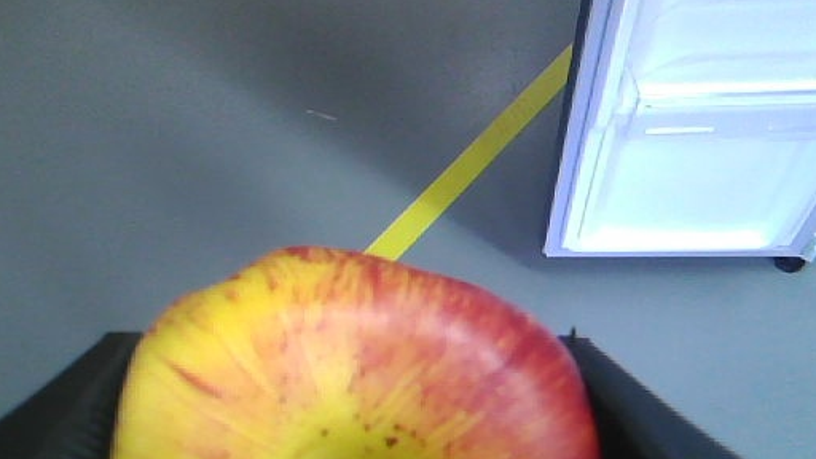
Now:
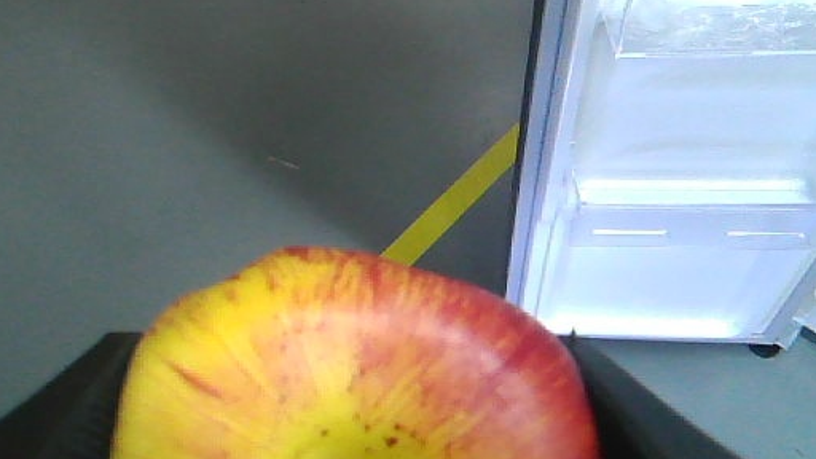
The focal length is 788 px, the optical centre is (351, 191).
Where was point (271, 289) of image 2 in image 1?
moved
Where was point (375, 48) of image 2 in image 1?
[401, 8]
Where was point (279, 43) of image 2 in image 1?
[308, 6]
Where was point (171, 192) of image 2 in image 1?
[214, 144]
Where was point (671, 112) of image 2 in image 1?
[719, 13]
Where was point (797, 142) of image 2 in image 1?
out of view
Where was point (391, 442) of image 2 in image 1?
moved
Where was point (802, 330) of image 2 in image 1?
out of view
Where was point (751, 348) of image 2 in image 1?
[777, 262]
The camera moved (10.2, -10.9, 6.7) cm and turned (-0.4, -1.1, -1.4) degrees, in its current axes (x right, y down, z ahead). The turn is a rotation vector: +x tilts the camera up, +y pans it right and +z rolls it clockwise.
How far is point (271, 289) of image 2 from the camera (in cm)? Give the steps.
In image 1: it moved, so can't triangulate
Depth ≈ 9.9 cm
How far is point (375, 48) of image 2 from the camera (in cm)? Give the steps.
In image 1: (401, 8)
Lens distortion: small
Without the rotation = (401, 8) rotated by (0.4, 1.1, 1.4) degrees = (421, 3)
Shift in x = 421 - 375 = 46 px
Pixels from centre = 421 - 351 = 70 px
Depth = (focal length · move right - pixels from centre · move ahead) / shift = (788 · 10.2 - 70 · 6.7) / 46 = (8037.6 - 469) / 46 = 7568.6 / 46 = 164.5 cm
